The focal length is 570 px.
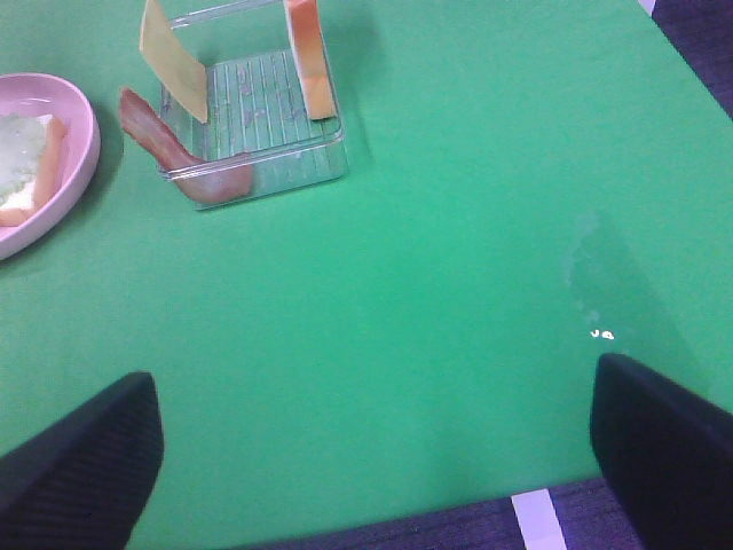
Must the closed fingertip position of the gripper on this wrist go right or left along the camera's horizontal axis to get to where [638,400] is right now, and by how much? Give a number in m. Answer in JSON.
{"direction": "right", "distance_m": 0.048}

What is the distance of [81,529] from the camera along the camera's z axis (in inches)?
3.53

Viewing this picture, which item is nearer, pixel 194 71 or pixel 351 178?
pixel 351 178

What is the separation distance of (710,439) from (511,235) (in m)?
0.307

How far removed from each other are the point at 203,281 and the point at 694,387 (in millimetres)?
307

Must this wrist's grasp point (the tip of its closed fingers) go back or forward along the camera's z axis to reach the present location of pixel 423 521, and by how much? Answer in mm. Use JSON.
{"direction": "forward", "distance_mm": 183}

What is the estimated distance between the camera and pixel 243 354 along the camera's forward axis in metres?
0.363

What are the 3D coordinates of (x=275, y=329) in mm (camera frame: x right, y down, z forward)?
(-59, 48, 369)

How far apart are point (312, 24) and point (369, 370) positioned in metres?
0.234

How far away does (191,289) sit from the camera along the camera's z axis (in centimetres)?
39.5

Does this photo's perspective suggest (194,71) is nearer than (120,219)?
No

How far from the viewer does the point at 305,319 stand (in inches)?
14.58

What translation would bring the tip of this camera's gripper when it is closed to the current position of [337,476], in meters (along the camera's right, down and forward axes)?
(-0.016, 0.089, 0.194)

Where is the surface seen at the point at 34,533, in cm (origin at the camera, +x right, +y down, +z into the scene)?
(-4.5, 3.7, 7.7)

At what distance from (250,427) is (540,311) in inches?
7.36

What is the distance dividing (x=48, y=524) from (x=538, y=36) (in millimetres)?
504

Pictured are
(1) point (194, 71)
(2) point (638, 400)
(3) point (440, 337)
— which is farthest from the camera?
(1) point (194, 71)

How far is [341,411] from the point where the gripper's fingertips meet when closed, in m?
0.222

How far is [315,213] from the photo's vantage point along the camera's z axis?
0.417m

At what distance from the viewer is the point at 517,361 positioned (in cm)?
33.6

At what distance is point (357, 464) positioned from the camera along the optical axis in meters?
0.316

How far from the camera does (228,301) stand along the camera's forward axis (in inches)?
15.17

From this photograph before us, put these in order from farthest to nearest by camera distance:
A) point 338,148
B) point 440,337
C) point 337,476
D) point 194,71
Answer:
point 194,71 > point 338,148 > point 440,337 > point 337,476

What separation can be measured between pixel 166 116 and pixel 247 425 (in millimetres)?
284

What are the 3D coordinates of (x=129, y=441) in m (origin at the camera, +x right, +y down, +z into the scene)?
(-0.043, 0.034, 0.105)

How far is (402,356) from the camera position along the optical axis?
0.347 metres
